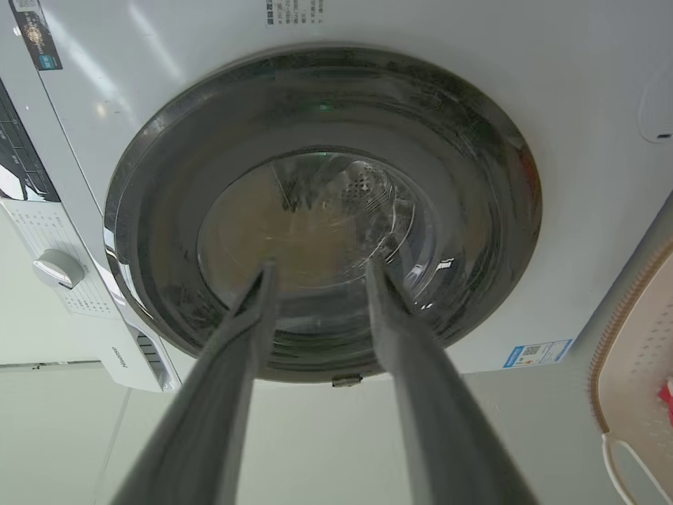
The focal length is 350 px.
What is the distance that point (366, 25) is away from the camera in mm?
292

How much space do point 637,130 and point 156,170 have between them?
1.699 feet

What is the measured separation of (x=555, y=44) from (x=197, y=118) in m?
0.334

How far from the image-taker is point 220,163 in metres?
0.323

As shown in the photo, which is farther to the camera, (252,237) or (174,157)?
(252,237)

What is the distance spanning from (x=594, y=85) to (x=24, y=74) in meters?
0.559

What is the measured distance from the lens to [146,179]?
31.6 centimetres

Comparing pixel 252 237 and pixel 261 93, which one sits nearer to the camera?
pixel 261 93

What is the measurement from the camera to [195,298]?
1.451ft

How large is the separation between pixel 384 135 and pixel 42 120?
342mm

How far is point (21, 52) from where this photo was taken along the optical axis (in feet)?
0.942

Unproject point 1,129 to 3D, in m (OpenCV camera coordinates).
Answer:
(-0.352, -0.129, 0.332)

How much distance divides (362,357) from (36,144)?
19.68 inches

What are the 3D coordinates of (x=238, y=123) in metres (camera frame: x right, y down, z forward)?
(-0.085, -0.111, 0.291)

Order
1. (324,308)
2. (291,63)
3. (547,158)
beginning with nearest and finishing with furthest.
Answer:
(291,63) → (547,158) → (324,308)

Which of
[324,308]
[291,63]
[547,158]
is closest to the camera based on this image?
[291,63]

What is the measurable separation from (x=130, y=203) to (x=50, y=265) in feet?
0.636

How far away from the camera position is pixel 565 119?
374mm

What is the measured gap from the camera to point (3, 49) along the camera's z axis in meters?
0.286

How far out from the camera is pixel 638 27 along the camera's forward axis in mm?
323

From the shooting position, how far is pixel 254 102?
279 mm

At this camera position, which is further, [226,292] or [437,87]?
[226,292]

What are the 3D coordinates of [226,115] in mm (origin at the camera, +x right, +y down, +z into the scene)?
(-92, -115, 284)
